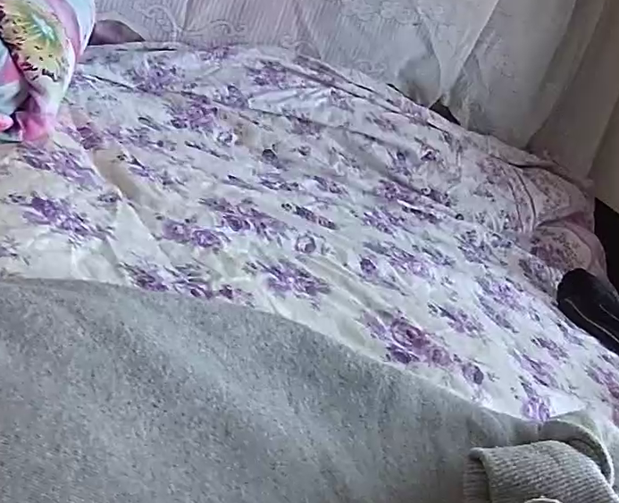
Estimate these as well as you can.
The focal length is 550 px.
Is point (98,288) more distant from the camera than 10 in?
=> no
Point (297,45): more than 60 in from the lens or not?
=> no
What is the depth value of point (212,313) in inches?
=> The camera is 9.1 in from point (212,313).
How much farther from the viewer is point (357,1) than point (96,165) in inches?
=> 14.5 in farther.
